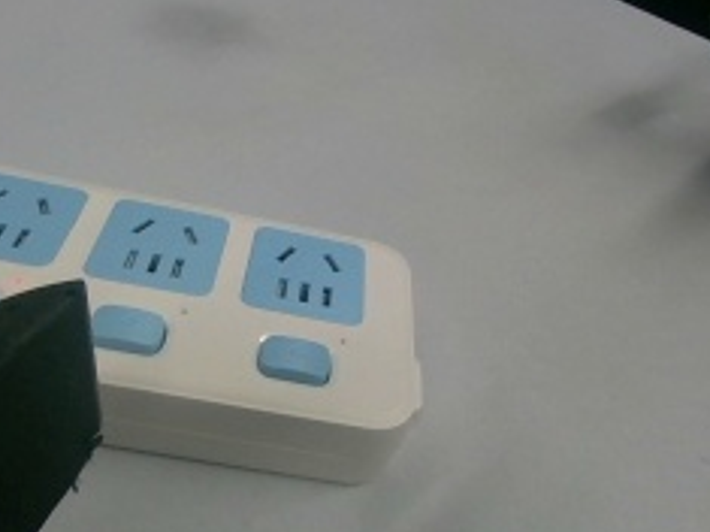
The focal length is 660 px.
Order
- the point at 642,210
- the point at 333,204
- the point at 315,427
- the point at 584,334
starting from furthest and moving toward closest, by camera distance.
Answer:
the point at 642,210
the point at 333,204
the point at 584,334
the point at 315,427

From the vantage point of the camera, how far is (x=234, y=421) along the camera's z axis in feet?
0.518

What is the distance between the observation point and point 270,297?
0.589 ft

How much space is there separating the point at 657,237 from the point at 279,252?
19.7 centimetres

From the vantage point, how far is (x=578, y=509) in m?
0.190

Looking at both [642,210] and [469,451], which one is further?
[642,210]

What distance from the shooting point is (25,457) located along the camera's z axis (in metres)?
0.070

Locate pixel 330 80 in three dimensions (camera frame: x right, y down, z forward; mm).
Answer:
(-13, -97, 343)

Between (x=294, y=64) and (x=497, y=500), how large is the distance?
24.7 centimetres

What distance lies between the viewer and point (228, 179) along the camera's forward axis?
263 mm

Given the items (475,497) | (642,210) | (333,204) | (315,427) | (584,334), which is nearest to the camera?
(315,427)

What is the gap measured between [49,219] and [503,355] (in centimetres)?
15.0

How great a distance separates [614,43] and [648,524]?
388 mm

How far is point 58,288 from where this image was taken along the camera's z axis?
8.0cm

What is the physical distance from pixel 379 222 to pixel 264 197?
0.153ft

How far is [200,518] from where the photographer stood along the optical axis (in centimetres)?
16.2

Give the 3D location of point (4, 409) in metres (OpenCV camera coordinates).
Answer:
(-0.036, 0.015, 0.067)

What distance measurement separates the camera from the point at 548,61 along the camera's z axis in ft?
1.400

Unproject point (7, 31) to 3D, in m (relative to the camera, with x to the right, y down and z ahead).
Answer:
(-0.165, -0.111, 0.308)

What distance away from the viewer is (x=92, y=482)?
16.2 centimetres

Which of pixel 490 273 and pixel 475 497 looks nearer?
pixel 475 497

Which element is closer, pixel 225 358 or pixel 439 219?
pixel 225 358

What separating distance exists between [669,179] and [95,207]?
11.46 inches
